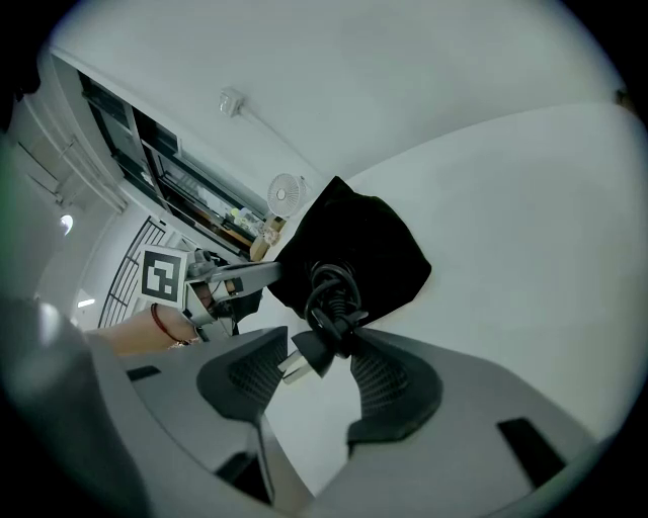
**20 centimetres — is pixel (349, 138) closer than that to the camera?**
No

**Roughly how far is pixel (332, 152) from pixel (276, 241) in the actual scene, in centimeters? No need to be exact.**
Approximately 45 centimetres

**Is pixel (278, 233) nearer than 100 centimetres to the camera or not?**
Yes

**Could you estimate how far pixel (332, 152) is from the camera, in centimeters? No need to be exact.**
Approximately 47 centimetres

